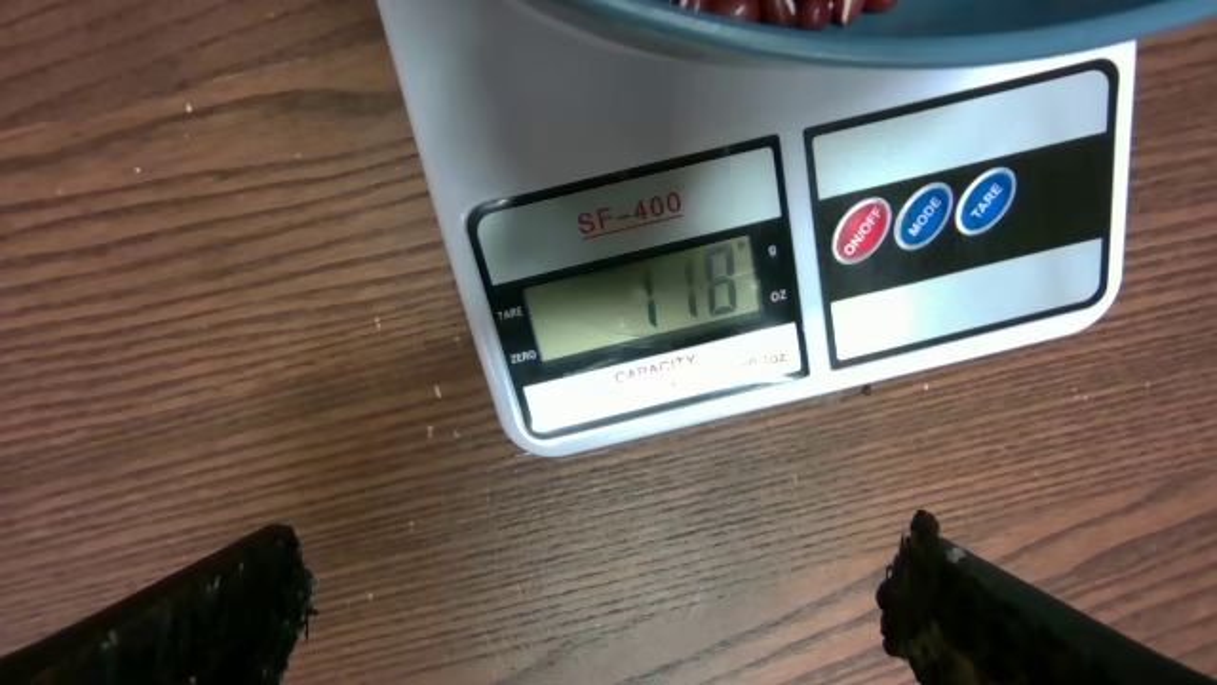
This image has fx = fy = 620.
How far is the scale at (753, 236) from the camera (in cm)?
14.3
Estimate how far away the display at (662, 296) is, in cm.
13.9
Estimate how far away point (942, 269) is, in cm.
14.2
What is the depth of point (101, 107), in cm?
14.3
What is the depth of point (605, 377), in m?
0.145
